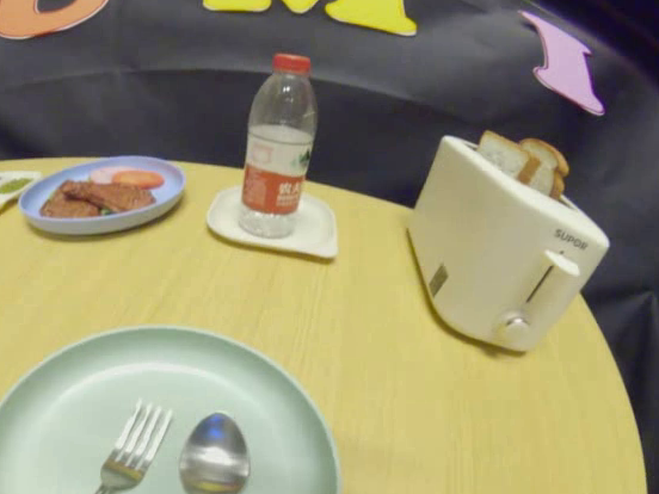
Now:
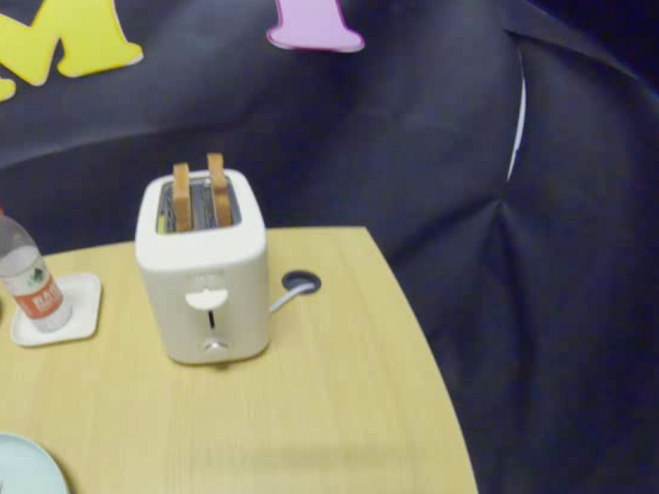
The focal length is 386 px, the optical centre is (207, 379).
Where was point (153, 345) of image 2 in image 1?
[413, 298]
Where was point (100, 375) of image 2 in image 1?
[348, 310]
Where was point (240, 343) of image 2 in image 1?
[529, 329]
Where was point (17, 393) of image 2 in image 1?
[210, 294]
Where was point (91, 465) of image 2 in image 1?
[340, 430]
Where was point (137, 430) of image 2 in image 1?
[406, 396]
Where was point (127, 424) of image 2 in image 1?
[391, 384]
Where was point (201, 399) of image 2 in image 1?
[473, 380]
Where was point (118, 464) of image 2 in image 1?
[382, 438]
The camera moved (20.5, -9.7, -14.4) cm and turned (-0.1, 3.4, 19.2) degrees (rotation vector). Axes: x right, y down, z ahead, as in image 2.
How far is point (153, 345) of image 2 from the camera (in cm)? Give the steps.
In image 1: (413, 298)
Lens distortion: too large to triangulate
Depth ~ 48.2 cm
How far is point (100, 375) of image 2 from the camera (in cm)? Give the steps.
In image 1: (348, 310)
Lens distortion: too large to triangulate
Depth ~ 46.4 cm
